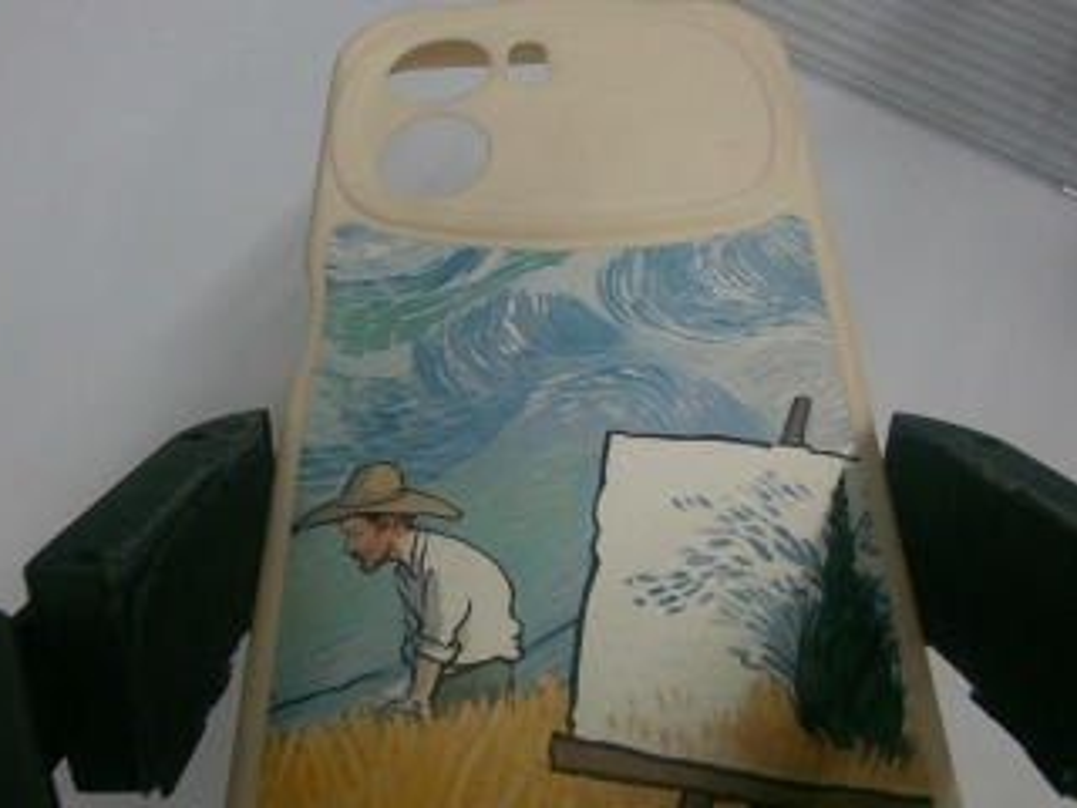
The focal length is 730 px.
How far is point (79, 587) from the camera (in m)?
0.060
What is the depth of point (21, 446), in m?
0.171
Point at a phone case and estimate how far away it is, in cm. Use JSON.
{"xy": [583, 617], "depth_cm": 7.9}
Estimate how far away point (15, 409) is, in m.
0.174
